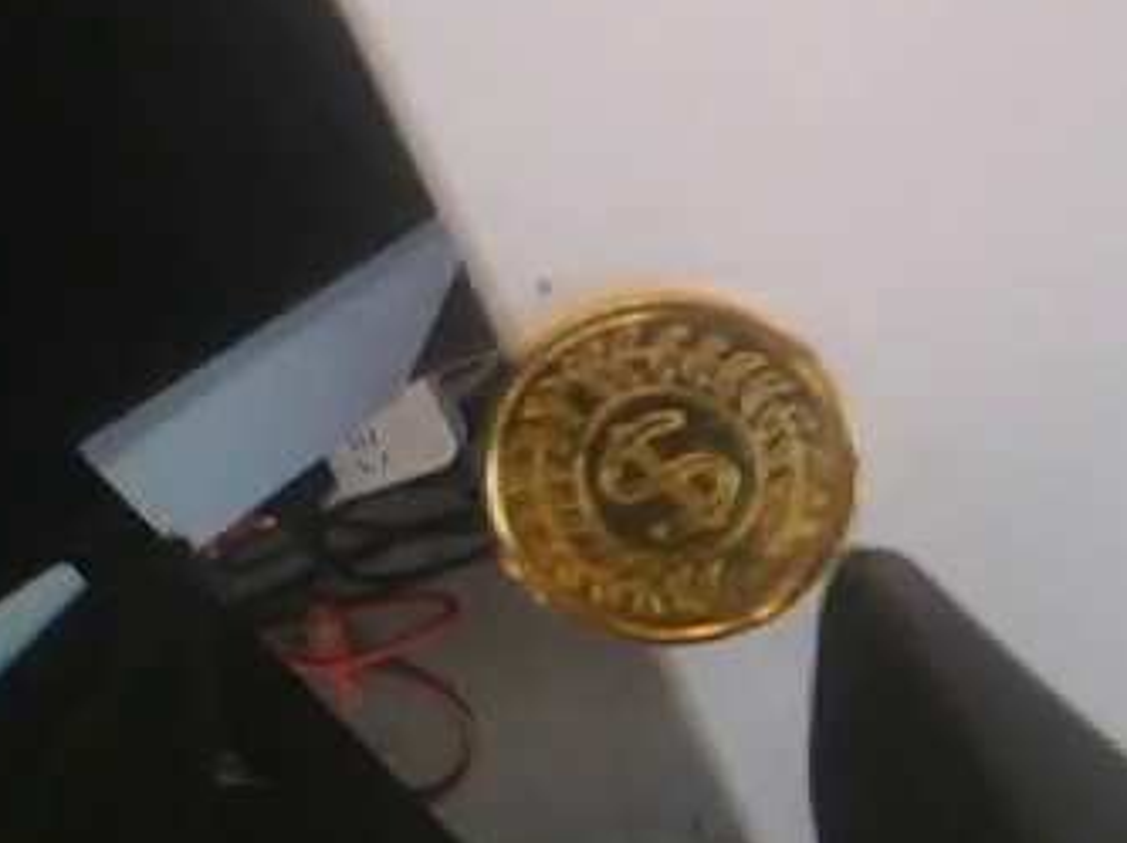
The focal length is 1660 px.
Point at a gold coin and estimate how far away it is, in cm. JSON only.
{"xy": [668, 468], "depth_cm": 14.9}
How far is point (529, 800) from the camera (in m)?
0.905
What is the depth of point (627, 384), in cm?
14.8
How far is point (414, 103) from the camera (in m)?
0.147
